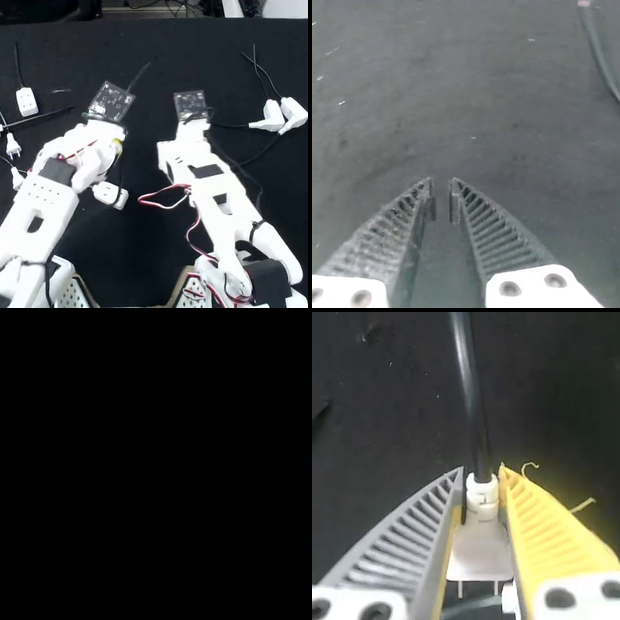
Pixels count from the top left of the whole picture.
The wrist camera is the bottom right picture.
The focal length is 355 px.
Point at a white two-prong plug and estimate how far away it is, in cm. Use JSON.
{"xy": [479, 545], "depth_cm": 12.6}
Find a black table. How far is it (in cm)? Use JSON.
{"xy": [595, 347], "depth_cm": 23.1}
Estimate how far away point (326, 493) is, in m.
0.224
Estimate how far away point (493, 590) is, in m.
0.196
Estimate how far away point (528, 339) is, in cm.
23.8
